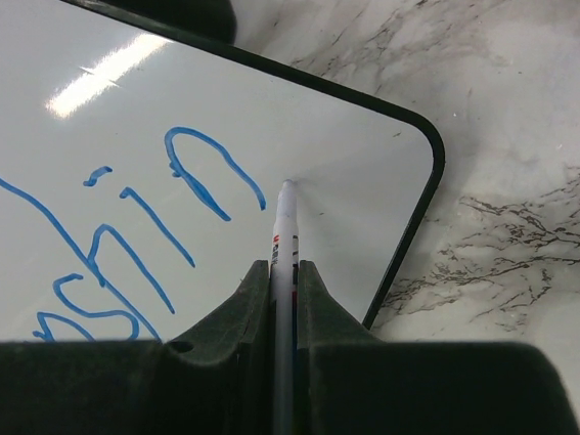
Q: What's the distance to the point at (30, 184) from the camera position (meters)? Number only.
A: 0.183
Q: Tell me how far it is between the point at (30, 184) and the point at (504, 114). [meters] Number only.
A: 0.224
Q: What distance separates the point at (150, 109) from the camera (meters)? Number only.
A: 0.173
Q: Depth estimate for the point at (483, 336), please. [meters] Number only.
A: 0.203
